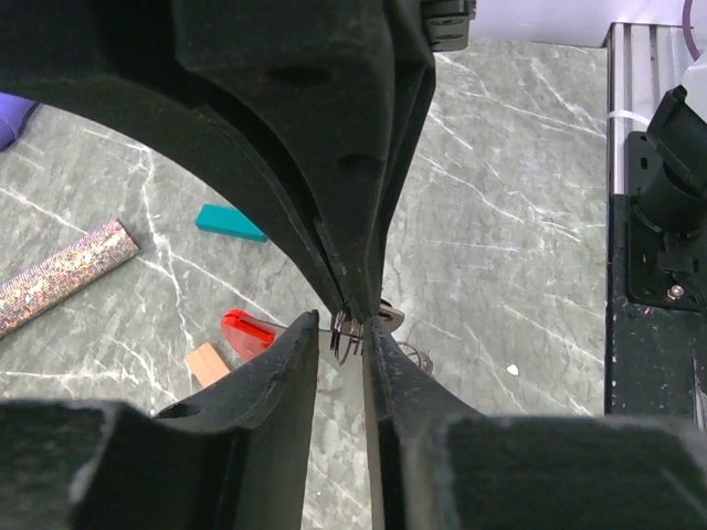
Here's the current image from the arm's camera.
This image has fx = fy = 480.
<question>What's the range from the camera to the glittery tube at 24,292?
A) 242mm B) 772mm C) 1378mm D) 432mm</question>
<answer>D)</answer>
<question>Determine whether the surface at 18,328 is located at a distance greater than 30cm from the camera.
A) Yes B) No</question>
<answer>A)</answer>
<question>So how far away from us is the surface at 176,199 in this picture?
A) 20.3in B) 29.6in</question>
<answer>A)</answer>
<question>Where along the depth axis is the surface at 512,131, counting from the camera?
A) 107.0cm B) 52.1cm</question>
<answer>B)</answer>
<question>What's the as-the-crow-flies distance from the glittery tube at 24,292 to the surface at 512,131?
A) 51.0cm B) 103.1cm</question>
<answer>A)</answer>
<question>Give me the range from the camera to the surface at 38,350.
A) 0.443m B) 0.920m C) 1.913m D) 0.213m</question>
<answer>A)</answer>
